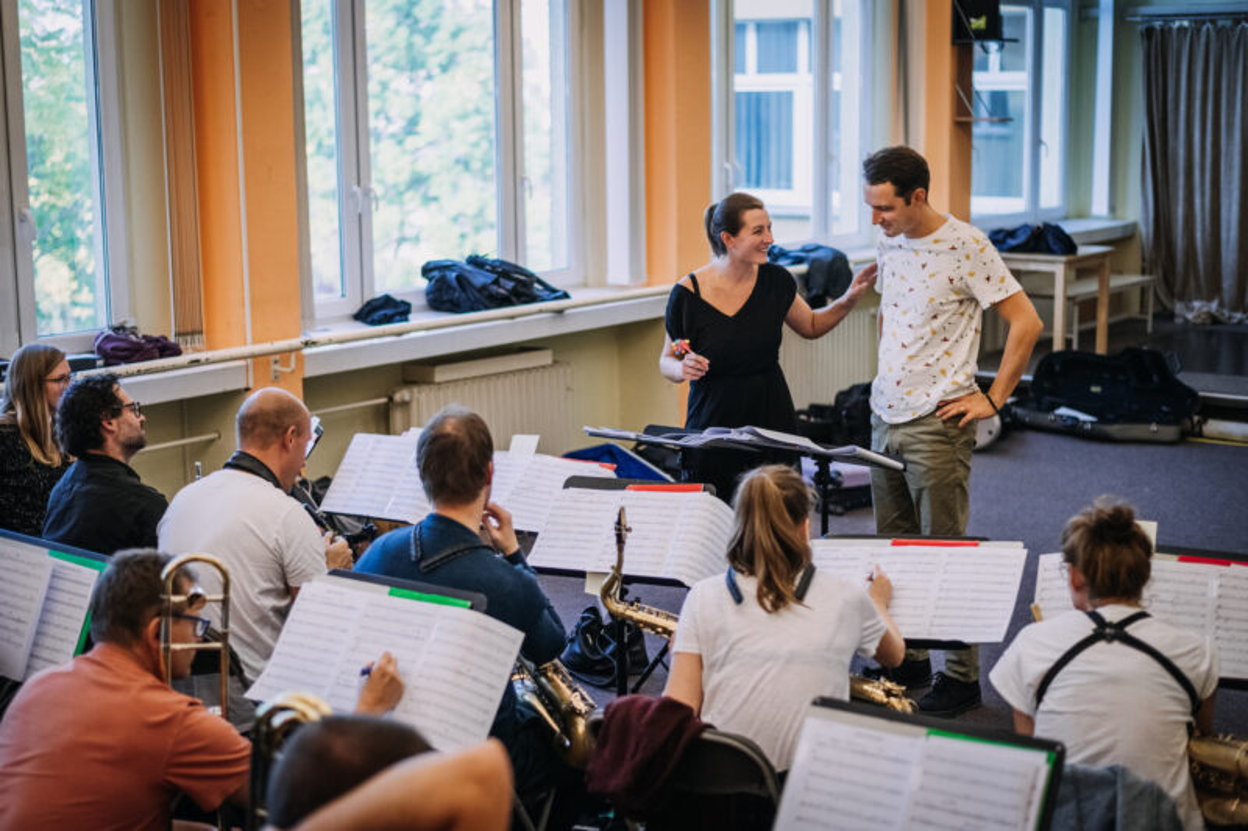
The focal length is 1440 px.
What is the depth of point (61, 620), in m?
3.00
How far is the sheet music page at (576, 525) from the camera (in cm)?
356.8
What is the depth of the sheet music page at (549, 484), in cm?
399.8
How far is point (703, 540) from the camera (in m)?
3.45
